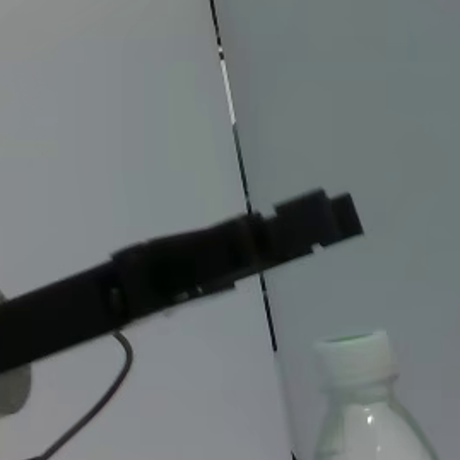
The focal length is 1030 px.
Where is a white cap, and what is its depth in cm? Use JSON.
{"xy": [358, 358], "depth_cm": 40.7}
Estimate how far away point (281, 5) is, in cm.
88.0
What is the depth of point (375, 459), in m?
0.399
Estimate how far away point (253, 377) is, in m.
0.933
